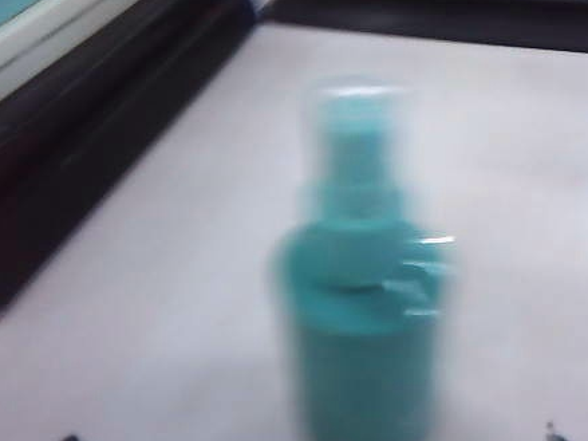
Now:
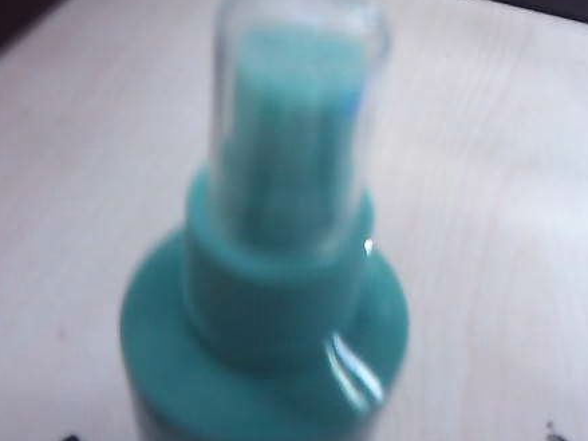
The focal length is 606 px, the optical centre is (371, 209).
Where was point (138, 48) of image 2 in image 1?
[255, 124]
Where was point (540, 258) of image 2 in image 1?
[580, 249]
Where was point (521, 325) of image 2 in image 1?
[564, 299]
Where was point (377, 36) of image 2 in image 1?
[437, 91]
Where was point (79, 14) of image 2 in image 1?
[211, 105]
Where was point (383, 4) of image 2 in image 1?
[442, 64]
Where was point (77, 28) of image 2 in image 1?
[210, 115]
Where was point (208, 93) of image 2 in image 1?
[308, 150]
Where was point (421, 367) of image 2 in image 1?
[482, 333]
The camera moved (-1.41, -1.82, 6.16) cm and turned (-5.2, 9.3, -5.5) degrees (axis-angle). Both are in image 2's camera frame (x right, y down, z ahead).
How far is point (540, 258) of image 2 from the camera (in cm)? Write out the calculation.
In image 1: (580, 249)
Lens distortion: small
Corrected for the turn = (580, 249) rotated by (5.2, -9.3, 5.5) degrees = (473, 208)
Disparity in x = 473 - 540 = -67 px
Pixels from centre = 473 - 371 = 102 px
Depth = (focal length * move right - pixels from centre * move ahead) / disparity = (606 * (-1.41) - 102 * 6.16) / (-67) = (-854.46 - 628.32) / (-67) = -1482.78 / (-67) = 22.1 cm
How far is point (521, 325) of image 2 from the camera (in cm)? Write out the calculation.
In image 1: (564, 299)
Lens distortion: small
Corrected for the turn = (564, 299) rotated by (5.2, -9.3, 5.5) degrees = (452, 254)
Disparity in y = 254 - 325 = -71 px
Pixels from centre = 254 - 209 = 45 px
Depth = (focal length * move down - pixels from centre * move ahead) / disparity = (606 * (-1.82) - 45 * 6.16) / (-71) = (-1102.92 - 277.2) / (-71) = -1380.12 / (-71) = 19.4 cm
